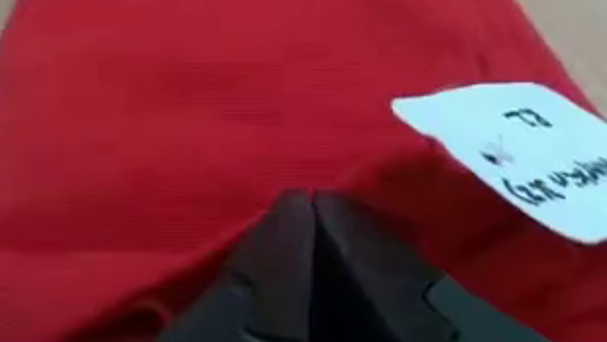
Could you estimate how far pixel x=162, y=10 is from the camera?
Answer: 146 mm, roughly.
I'd like the distance from the camera to pixel x=323, y=65.
Answer: Roughly 137 mm.
how far between pixel x=71, y=209 and pixel x=323, y=65
Answer: Roughly 59 mm.
how far is it pixel x=446, y=79 to pixel x=543, y=250
Answer: It comes to 41 mm.
Depth to pixel x=446, y=79, please.
Answer: Roughly 133 mm from the viewpoint.
